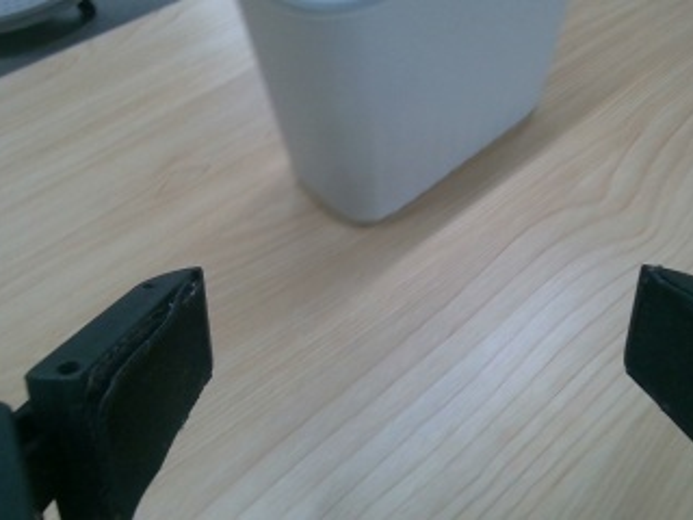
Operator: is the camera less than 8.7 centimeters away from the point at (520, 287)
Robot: nope
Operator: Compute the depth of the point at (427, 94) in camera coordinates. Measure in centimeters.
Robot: Roughly 19 centimeters.
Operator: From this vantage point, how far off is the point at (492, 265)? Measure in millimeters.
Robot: The point at (492, 265) sits about 212 millimeters away.
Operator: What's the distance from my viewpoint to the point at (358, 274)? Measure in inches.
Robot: The depth is 9 inches.
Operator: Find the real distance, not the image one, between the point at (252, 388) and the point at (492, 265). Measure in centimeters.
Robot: Around 12 centimeters, point to point.
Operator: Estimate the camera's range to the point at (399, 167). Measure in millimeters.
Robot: 208 millimeters or so.
